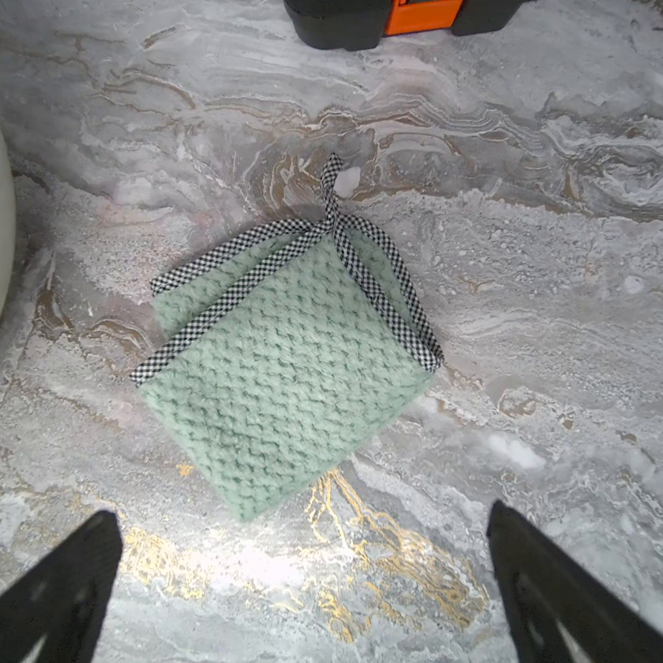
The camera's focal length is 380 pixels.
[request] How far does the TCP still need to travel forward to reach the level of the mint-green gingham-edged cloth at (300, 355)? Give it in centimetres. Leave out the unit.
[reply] 11.7
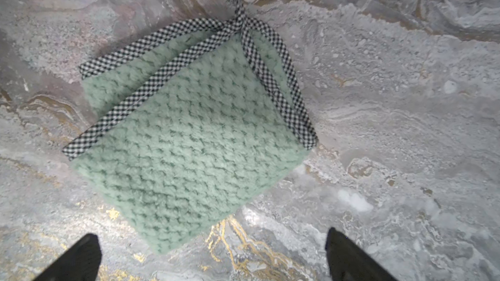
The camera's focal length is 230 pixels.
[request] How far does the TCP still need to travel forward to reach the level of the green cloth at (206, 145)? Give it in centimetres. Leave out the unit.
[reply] 7.4
